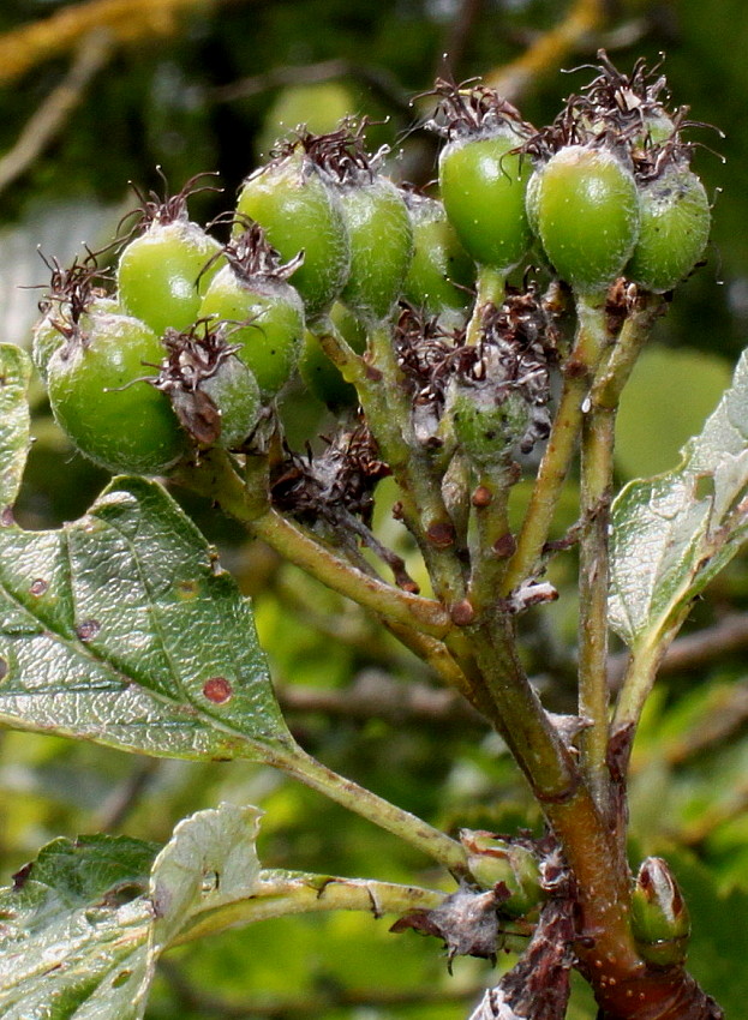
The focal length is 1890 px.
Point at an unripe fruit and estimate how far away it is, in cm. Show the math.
Position in the image: (115, 396)
Edge pixels: (90, 318), (148, 473)
Size in the image = √((148 - 90)² + (473 - 318)²) = 165 px
Real size ≈ 1.1 cm
Distance = focal length · real size / size in the image = 1890 · 1.1 / 165 = 12.6 cm
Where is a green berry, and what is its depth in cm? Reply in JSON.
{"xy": [301, 225], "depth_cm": 12.5}
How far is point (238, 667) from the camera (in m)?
0.136
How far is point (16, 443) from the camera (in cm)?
14.6
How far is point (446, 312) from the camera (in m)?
0.139
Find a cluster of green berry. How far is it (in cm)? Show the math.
Position in the image: (365, 265)
Edge pixels: (48, 385), (692, 174)
Size in the image = √((692 - 48)² + (385 - 174)²) = 678 px
Real size ≈ 4.6 cm
Distance = focal length · real size / size in the image = 1890 · 4.6 / 678 = 12.8 cm
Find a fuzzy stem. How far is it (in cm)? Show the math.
Position in the image: (593, 598)
Edge pixels: (593, 407), (597, 803)
Size in the image = √((597 - 593)² + (803 - 407)²) = 396 px
Real size ≈ 2.7 cm
Distance = focal length · real size / size in the image = 1890 · 2.7 / 396 = 12.9 cm
